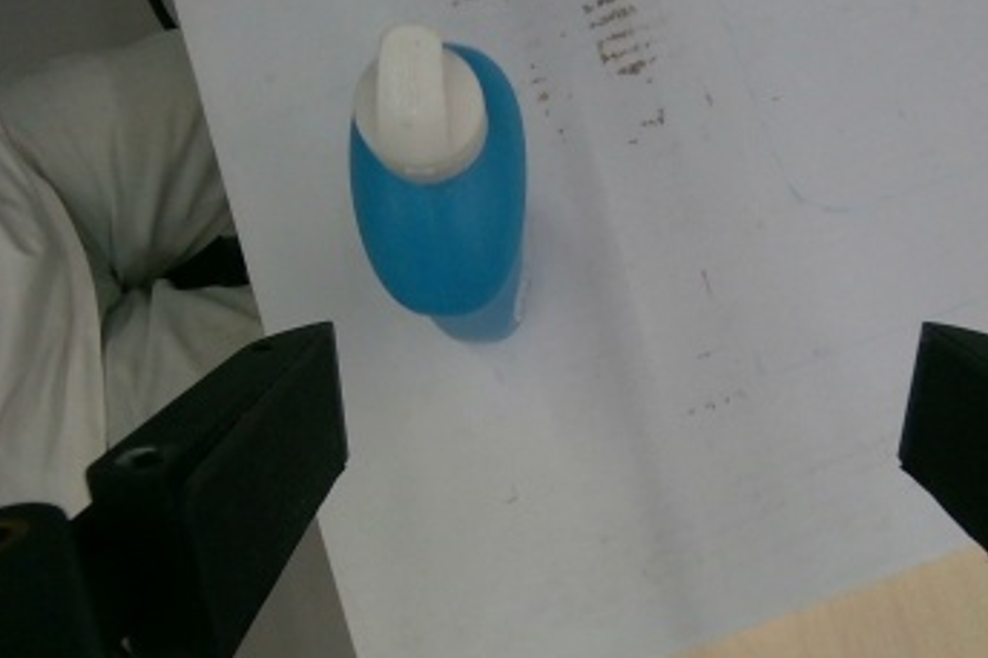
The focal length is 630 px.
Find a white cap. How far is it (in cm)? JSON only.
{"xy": [420, 104], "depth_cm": 14.9}
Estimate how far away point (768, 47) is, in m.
0.365
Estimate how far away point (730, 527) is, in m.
0.334
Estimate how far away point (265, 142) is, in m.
0.347
